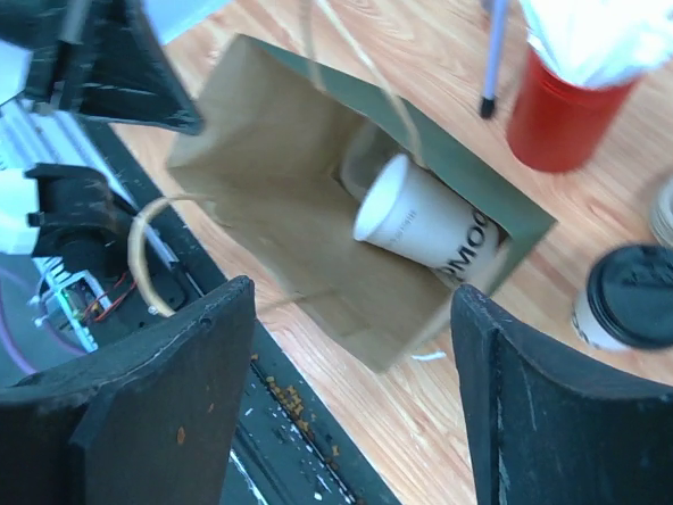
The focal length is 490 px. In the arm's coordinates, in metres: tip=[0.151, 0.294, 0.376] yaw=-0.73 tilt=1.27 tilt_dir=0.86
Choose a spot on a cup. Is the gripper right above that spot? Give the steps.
Cup: at (417, 221)
Where the gripper would land: (395, 385)
Error right in the image ~ 0.026 m
Error up in the image ~ 0.122 m
Image right, in the arm's axes = (cos(yaw), sin(yaw)) = (cos(-0.73), sin(-0.73)) = (0.745, -0.667)
Image up, in the arm's axes = (-sin(yaw), cos(yaw)) = (0.667, 0.745)
Move = error right * image right + error up * image up = 0.026 * (0.745, -0.667) + 0.122 * (0.667, 0.745) = (0.101, 0.074) m
Goal = tip + move = (0.151, 0.294) + (0.101, 0.074) = (0.252, 0.368) m
Distance to move = sqrt(0.101**2 + 0.074**2) = 0.125 m
Lined up (within 0.02 m)? 0.125 >= 0.02, so no
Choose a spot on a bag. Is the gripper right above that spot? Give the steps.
Bag: at (287, 109)
Where the gripper would land: (395, 385)
Error right in the image ~ -0.076 m
Error up in the image ~ 0.195 m
Image right, in the arm's axes = (cos(yaw), sin(yaw)) = (cos(-0.73), sin(-0.73)) = (0.745, -0.667)
Image up, in the arm's axes = (-sin(yaw), cos(yaw)) = (0.667, 0.745)
Move = error right * image right + error up * image up = -0.076 * (0.745, -0.667) + 0.195 * (0.667, 0.745) = (0.073, 0.196) m
Goal = tip + move = (0.151, 0.294) + (0.073, 0.196) = (0.224, 0.490) m
Distance to move = sqrt(0.073**2 + 0.196**2) = 0.209 m
Lined up (within 0.02 m)? 0.209 >= 0.02, so no
